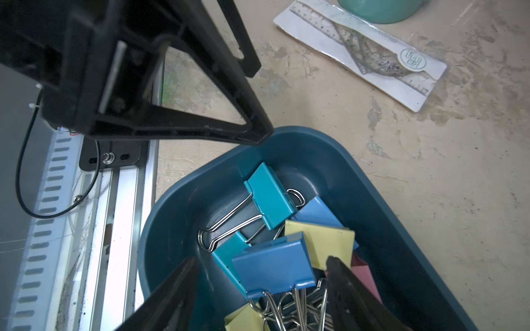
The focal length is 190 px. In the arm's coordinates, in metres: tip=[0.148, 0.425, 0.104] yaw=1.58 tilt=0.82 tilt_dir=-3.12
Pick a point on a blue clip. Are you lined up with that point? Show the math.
Blue clip: at (272, 269)
Where the gripper would land, going straight down: (263, 261)
Offset right in the picture ≈ 0.007 m
Offset up in the picture ≈ -0.005 m
Picture right, in the arm's axes = (cos(yaw), sin(yaw)) = (cos(1.58), sin(1.58)) = (-0.009, 1.000)
Picture up, in the arm's axes = (-sin(yaw), cos(yaw)) = (-1.000, -0.009)
Move = offset right × picture right + offset up × picture up = 0.007 × (-0.009, 1.000) + (-0.005) × (-1.000, -0.009) = (0.005, 0.007) m
New position = tip + move = (0.148, 0.425) + (0.005, 0.007) = (0.153, 0.432) m
Length of the move = √(0.005² + 0.007²) = 0.009 m
Lined up (within 0.02 m)? 0.009 < 0.02, so yes
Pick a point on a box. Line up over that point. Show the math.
Box: at (315, 149)
Where the gripper would land, going straight down: (263, 261)
Offset right in the picture ≈ 0.043 m
Offset up in the picture ≈ 0.079 m
Picture right, in the arm's axes = (cos(yaw), sin(yaw)) = (cos(1.58), sin(1.58)) = (-0.009, 1.000)
Picture up, in the arm's axes = (-sin(yaw), cos(yaw)) = (-1.000, -0.009)
Move = offset right × picture right + offset up × picture up = 0.043 × (-0.009, 1.000) + 0.079 × (-1.000, -0.009) = (-0.079, 0.042) m
New position = tip + move = (0.148, 0.425) + (-0.079, 0.042) = (0.069, 0.467) m
Length of the move = √((-0.079)² + 0.042²) = 0.089 m
Already lined up (within 0.02 m)? 0.089 ≥ 0.02, so no
